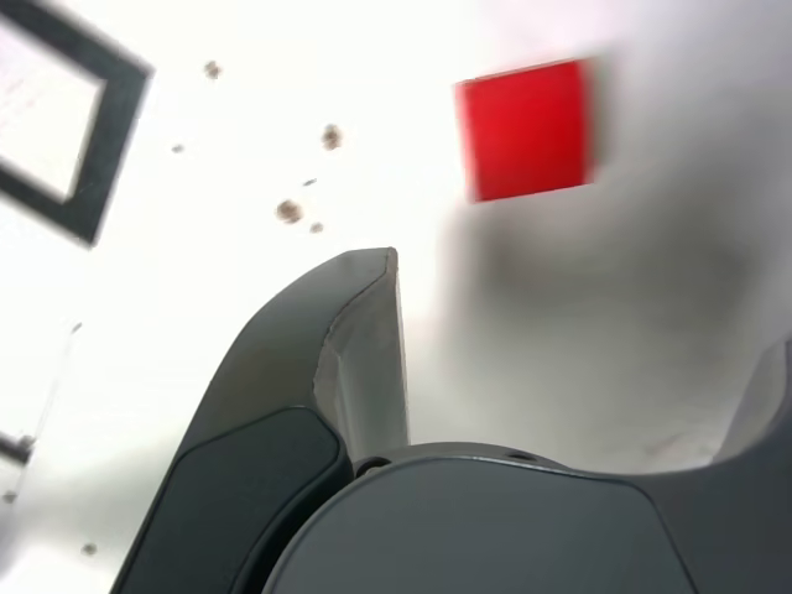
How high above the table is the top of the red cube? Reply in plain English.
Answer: It reaches 1.3 inches.
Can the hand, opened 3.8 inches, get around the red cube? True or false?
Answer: True
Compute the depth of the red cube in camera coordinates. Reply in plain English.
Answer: Depth: 6.5 inches.
